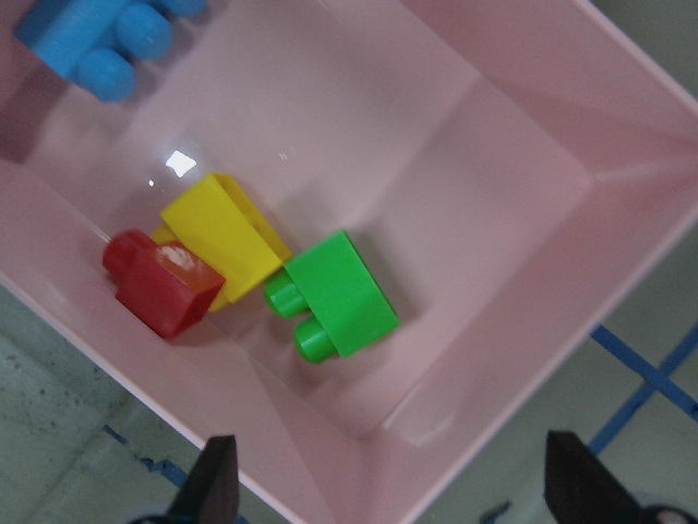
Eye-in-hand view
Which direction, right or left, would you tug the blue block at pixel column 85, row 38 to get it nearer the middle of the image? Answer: right
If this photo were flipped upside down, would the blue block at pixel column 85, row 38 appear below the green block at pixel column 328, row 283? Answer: yes
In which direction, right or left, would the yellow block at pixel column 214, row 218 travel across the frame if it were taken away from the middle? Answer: left
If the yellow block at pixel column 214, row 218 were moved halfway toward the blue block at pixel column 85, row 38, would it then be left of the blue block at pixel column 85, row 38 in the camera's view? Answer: no
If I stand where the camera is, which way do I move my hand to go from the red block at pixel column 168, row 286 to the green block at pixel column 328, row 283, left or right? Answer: right
